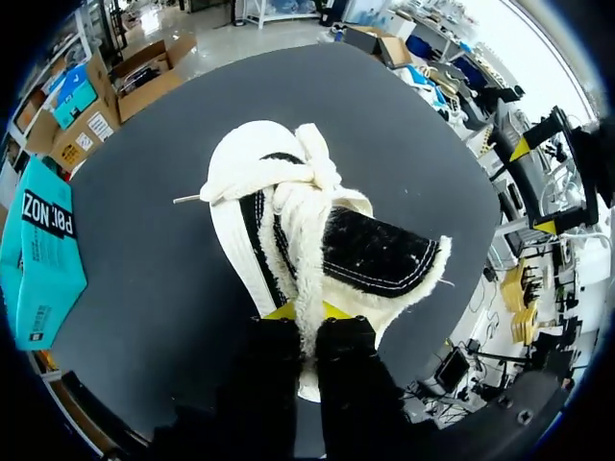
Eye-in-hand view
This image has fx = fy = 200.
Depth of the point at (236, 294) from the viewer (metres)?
roughly 0.215 m
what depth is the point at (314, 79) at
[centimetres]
roughly 33.9 cm
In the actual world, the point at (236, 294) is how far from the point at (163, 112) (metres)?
roughly 0.347 m
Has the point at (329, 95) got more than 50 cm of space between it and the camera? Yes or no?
no
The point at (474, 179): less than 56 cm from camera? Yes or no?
yes
